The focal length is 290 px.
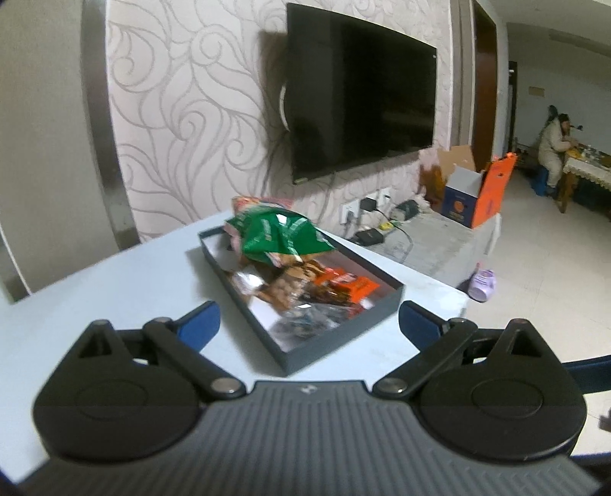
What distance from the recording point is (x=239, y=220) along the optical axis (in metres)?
0.374

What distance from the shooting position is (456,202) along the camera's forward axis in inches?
51.45

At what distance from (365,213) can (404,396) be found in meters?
1.198

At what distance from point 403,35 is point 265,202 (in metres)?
0.963

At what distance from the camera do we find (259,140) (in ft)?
2.523

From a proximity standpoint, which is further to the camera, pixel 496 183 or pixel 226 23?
pixel 496 183

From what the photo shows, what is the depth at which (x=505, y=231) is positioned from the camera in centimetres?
226.0

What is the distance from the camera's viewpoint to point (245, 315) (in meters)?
0.335

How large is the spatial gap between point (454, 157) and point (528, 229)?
5.622ft

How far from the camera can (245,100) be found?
694mm

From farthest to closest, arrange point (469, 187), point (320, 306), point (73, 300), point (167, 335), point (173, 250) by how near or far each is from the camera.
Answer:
point (469, 187), point (173, 250), point (73, 300), point (320, 306), point (167, 335)

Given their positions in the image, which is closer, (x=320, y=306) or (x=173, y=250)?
(x=320, y=306)

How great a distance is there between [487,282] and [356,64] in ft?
4.814

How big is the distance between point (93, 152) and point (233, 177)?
39.6cm

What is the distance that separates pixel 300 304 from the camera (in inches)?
13.08

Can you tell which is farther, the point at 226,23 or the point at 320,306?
the point at 226,23

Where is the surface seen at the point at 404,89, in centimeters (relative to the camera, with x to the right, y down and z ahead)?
(38.7, -59.7, 101.0)

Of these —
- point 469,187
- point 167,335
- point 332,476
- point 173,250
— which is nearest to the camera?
point 332,476

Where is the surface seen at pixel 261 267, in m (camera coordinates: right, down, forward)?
(-0.065, 0.044, 0.374)

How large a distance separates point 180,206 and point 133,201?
0.131 m

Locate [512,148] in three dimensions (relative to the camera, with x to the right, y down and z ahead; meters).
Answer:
(3.478, -1.483, 3.782)

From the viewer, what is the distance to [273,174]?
0.840 metres

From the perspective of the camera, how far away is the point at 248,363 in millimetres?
280
